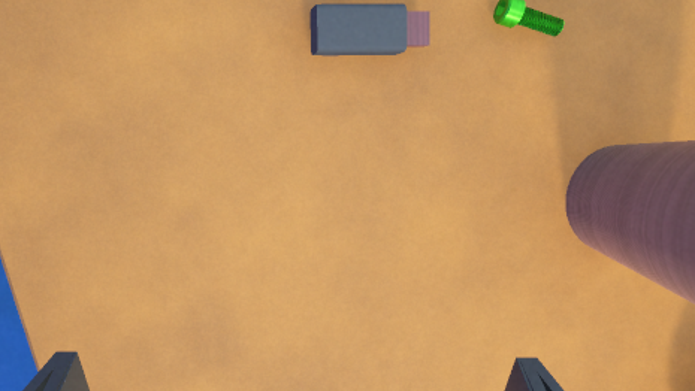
Tell me how far into the scene the plug sits, measured from the camera. Tell me briefly.
Close to 20.3 cm.

Tell me how far into the scene the cup sits, measured from the camera. Tell me briefly.
Close to 18.4 cm.

Tell me how far into the scene the bolt sits, measured from the camera. Tell me briefly.
Close to 21.8 cm.

